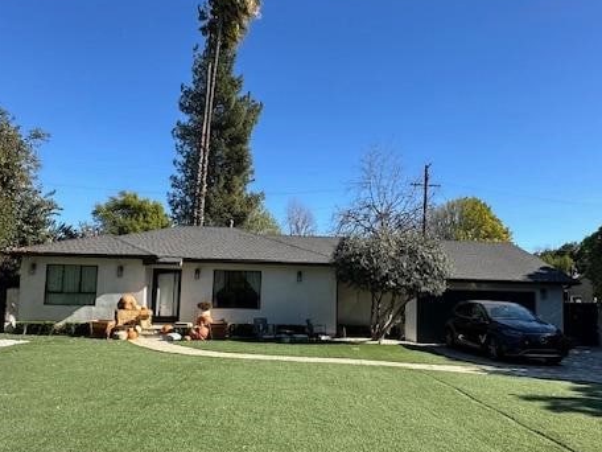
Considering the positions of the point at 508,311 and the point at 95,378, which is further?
the point at 508,311

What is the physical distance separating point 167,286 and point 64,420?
49.4 feet

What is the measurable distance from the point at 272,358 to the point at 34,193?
14570 mm

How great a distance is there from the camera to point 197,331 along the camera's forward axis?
1727cm

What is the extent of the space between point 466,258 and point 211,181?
706 inches

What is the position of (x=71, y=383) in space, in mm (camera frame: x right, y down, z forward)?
(-3549, 2449, 8485)

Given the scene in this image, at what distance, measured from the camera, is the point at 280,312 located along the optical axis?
772 inches

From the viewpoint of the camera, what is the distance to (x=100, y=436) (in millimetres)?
5427

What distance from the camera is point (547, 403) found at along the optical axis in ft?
26.3

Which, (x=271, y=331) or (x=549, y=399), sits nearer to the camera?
(x=549, y=399)

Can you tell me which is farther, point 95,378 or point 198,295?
point 198,295

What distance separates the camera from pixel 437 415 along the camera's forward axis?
22.4ft

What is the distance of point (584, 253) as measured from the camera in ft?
80.5

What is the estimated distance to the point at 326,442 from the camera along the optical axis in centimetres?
540

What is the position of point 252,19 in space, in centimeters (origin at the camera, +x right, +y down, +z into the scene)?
(-285, -1221, 3371)

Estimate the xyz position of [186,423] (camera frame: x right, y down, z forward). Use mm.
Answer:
(-1267, 2191, 6031)

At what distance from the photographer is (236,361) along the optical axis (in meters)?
12.0

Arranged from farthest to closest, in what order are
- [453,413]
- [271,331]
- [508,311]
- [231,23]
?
1. [231,23]
2. [271,331]
3. [508,311]
4. [453,413]

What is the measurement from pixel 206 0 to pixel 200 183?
11156mm

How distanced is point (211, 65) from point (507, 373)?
26.9 meters

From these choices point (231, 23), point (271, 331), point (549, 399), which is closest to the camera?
point (549, 399)

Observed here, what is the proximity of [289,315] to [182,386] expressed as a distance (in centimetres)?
1125

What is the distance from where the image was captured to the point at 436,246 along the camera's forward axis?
1729 centimetres
